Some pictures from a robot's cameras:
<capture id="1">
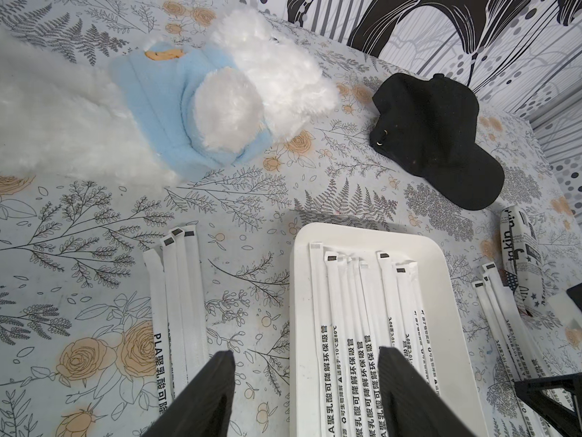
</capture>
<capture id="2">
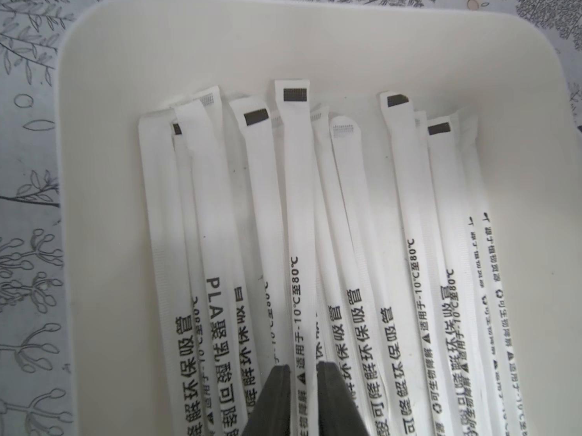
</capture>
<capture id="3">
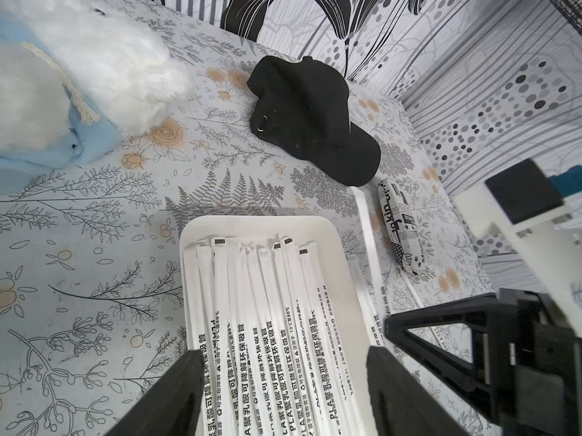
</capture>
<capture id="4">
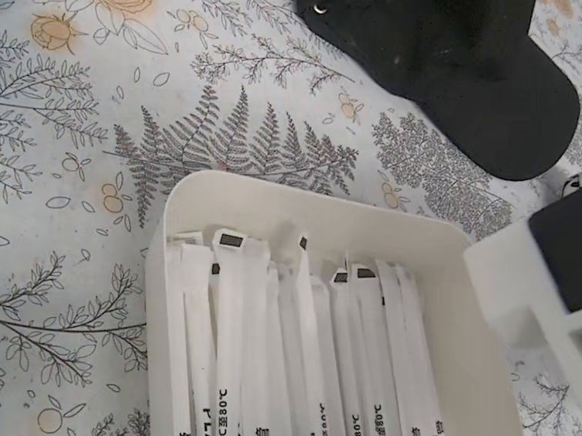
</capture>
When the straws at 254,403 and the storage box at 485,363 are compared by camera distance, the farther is the storage box.
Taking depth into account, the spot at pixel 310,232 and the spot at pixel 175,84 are 100 mm apart.
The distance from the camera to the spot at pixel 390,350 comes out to 279 mm.
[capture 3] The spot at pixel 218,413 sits 197 mm from the camera.
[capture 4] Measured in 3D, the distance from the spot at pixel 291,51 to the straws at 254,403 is 207 mm.
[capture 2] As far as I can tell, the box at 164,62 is 100 mm from the camera.
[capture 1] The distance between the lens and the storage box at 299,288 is 251 mm.
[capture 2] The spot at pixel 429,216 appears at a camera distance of 127 mm.
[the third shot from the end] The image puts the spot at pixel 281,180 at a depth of 117 mm.
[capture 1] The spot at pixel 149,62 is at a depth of 195 mm.
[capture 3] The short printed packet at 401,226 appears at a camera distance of 400 mm.
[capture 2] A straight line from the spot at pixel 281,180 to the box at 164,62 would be 59 mm long.
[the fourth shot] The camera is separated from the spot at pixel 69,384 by 184 mm.
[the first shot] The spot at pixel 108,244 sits 219 mm from the camera.
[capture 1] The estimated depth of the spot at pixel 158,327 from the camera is 202 mm.
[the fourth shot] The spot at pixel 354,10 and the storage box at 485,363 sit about 212 mm from each other.
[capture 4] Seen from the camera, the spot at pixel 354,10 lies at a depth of 359 mm.
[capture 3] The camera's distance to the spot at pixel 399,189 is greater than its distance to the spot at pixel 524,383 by 306 mm.
